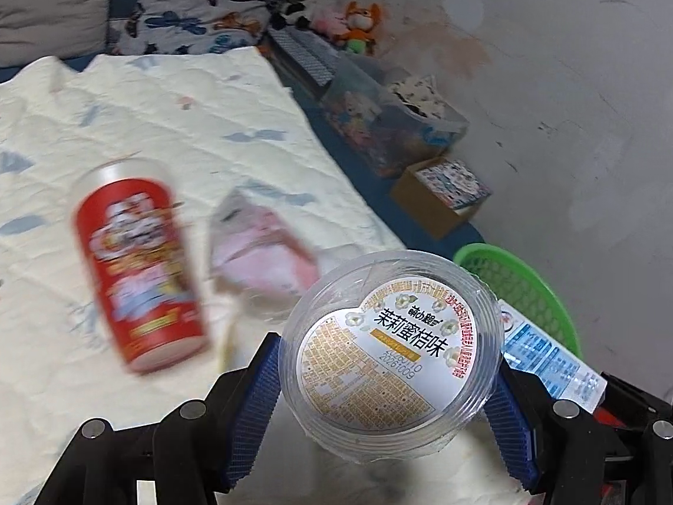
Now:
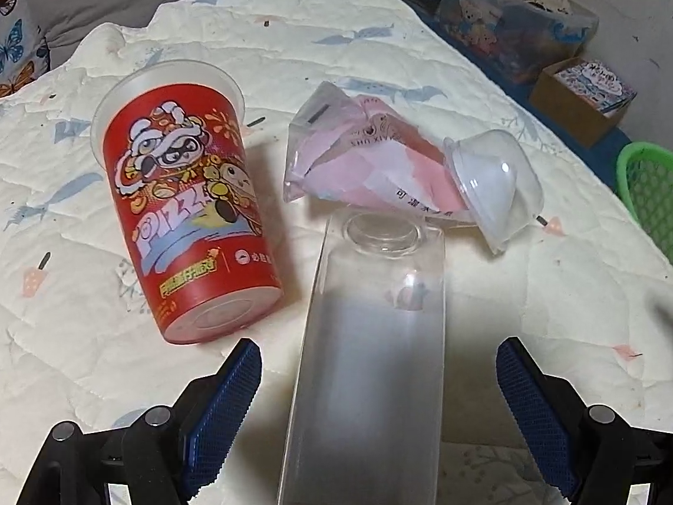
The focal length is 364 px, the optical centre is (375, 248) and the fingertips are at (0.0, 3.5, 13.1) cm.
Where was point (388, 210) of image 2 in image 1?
[275, 296]
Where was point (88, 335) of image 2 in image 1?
[41, 359]
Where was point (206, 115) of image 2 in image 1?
[164, 209]
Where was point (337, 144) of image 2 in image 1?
[247, 246]
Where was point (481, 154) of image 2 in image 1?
[341, 261]
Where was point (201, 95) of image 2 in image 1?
[159, 190]
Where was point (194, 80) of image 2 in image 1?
[157, 177]
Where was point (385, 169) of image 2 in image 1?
[276, 266]
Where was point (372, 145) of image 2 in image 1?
[268, 247]
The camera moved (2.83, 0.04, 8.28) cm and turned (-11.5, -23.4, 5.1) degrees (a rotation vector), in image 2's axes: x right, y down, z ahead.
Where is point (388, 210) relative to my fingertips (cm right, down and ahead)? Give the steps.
In image 1: (275, 296)
Lens distortion: too large to triangulate
Estimated depth ~ 15.8 cm
Right of the camera = (x - centre x) * depth / focal length = (388 - 375) * 15.8 / 364 = 0.6 cm
Down from the camera = (y - centre y) * depth / focal length = (210 - 248) * 15.8 / 364 = -1.6 cm
From the fingertips = (right, down, depth) - fingertips = (0.6, -1.6, 15.8) - (0.0, 3.5, 13.1) = (0.6, -5.1, 2.7) cm
Would closing now pinch that exact spot? no
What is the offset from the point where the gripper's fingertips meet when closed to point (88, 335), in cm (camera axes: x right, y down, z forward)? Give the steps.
In image 1: (41, 359)
Lens distortion: too large to triangulate
Estimated depth ~ 14.7 cm
Right of the camera ~ -15.6 cm
Down from the camera ~ 4.7 cm
From the fingertips = (right, down, depth) - fingertips = (-15.6, 4.7, 14.7) - (0.0, 3.5, 13.1) = (-15.6, 1.2, 1.6) cm
Would closing now pinch that exact spot? no
